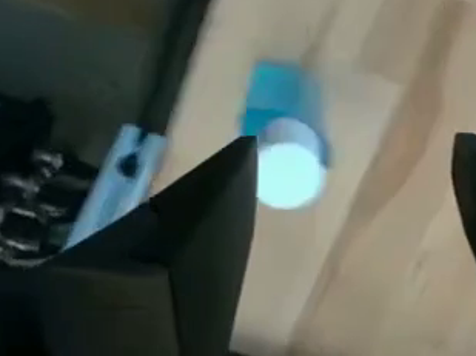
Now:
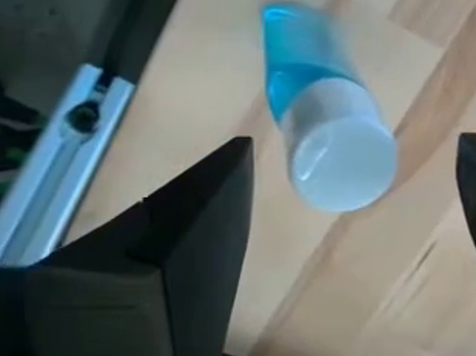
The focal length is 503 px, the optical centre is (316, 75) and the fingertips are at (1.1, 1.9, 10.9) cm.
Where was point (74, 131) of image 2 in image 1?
[120, 177]
